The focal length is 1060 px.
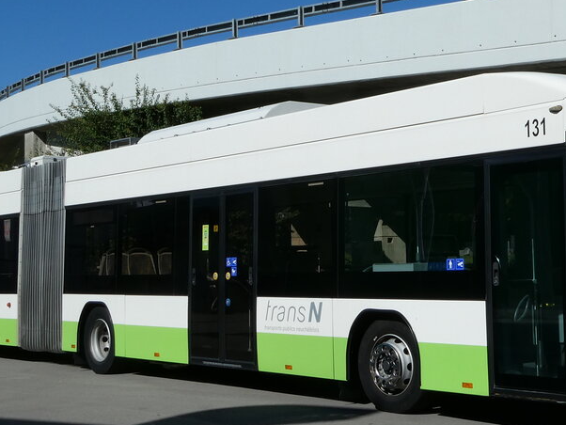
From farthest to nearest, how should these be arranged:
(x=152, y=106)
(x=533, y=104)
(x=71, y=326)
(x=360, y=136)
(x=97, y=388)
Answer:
(x=152, y=106) > (x=71, y=326) > (x=97, y=388) > (x=360, y=136) > (x=533, y=104)

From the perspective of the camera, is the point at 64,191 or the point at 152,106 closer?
the point at 64,191

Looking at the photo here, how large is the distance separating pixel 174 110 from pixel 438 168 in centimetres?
1510

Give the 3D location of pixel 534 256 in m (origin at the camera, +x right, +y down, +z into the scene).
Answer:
(2.13, 0.37, 8.86)

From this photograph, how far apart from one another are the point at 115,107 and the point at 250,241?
14.1 meters

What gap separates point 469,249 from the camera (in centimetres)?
952

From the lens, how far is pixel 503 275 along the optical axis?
917 cm

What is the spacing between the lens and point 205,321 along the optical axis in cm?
1304

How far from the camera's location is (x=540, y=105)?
8.89m

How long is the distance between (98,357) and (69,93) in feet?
51.5

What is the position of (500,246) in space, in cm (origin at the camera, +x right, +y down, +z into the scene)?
(191, 30, 921)

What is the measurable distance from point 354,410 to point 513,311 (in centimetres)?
249

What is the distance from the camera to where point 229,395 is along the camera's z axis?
12.4 meters

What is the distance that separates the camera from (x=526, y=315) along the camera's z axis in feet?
29.2

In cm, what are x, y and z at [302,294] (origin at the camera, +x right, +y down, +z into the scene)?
(21, 89, 1151)

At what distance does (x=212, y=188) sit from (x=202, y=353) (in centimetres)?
202

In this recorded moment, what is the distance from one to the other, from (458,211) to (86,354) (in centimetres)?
774

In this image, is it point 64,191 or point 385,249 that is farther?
point 64,191

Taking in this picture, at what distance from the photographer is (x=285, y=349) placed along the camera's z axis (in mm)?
11686

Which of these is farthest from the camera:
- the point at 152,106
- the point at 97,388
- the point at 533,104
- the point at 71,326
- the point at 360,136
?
the point at 152,106

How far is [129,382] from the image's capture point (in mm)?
14049

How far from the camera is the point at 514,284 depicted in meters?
9.04

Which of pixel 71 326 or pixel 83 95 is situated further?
pixel 83 95
